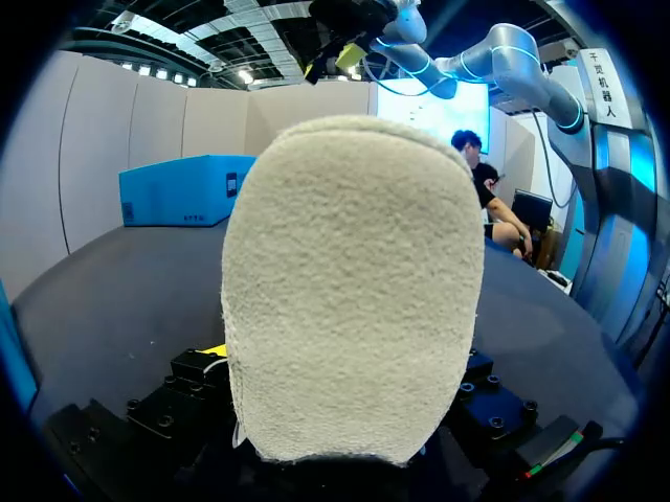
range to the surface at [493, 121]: 1.57 m.
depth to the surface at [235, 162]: 0.45 m.
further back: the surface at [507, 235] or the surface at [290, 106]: The surface at [290, 106].
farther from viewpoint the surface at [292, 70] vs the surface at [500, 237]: The surface at [292, 70].
